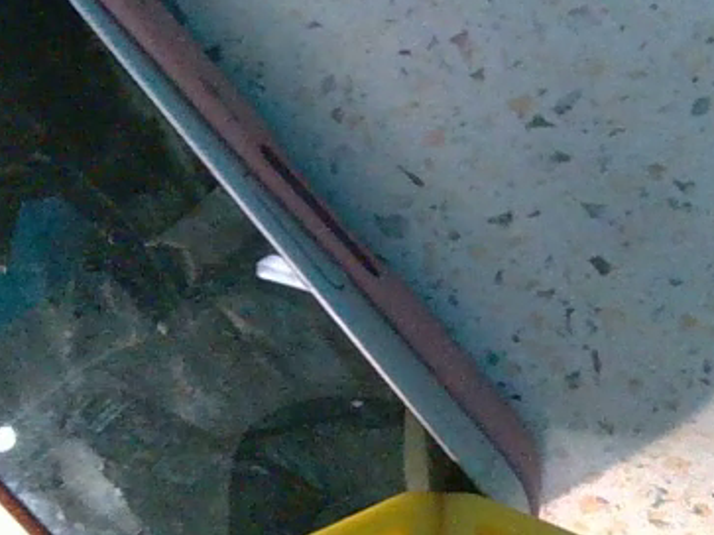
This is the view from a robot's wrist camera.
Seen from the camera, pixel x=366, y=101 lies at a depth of 4 in.
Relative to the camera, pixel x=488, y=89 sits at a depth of 4 in.
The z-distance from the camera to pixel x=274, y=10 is 4 in.
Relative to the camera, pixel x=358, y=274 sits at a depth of 4 in.
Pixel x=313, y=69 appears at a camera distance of 4 in.
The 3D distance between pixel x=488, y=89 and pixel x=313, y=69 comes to 1 in.
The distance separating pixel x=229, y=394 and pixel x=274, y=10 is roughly 2 in.
